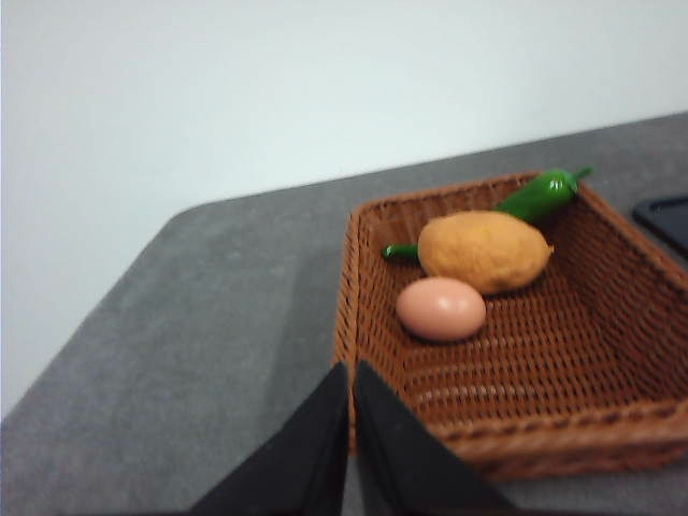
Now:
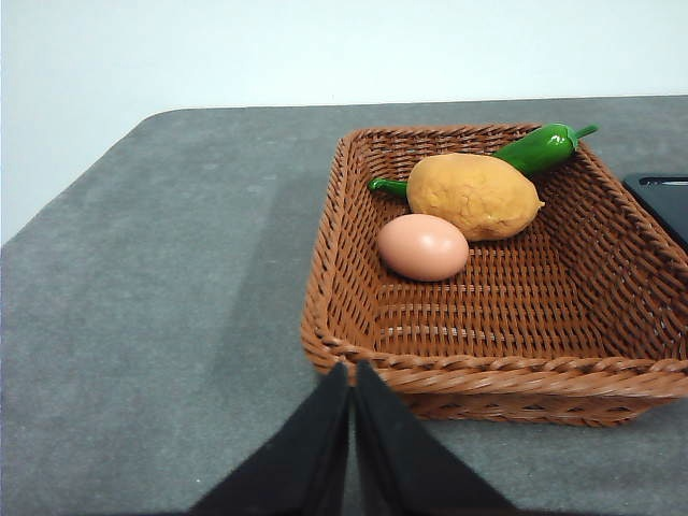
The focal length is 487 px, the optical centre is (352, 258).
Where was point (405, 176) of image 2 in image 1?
[416, 240]
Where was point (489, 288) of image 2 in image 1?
[513, 340]
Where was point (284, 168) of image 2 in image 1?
[302, 246]
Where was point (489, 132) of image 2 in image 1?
[490, 186]
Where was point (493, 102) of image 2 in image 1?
[494, 151]
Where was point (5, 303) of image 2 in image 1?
[57, 418]
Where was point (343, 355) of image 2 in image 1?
hidden
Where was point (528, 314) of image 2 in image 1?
[555, 362]
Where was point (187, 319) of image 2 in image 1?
[225, 411]
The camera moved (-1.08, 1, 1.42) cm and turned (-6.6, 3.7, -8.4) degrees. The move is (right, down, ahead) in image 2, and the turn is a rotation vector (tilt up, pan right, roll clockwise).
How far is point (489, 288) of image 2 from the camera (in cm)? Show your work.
Same point in image 1: (513, 340)
Lens distortion: small
Without the rotation = (513, 340) rotated by (6.6, -3.7, 8.4) degrees = (468, 302)
Shift in x = 468 - 489 = -21 px
Pixels from centre = 468 - 352 = 116 px
Depth = (focal length * move right - pixels from centre * move ahead) / shift = (487 * (-1.08) - 116 * 1.42) / (-21) = (-525.96 - 164.72) / (-21) = -690.68 / (-21) = 32.9 cm
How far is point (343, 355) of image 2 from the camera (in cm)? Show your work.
Same point in image 1: hidden, so can't triangulate
Depth by eye ≈ 20.2 cm
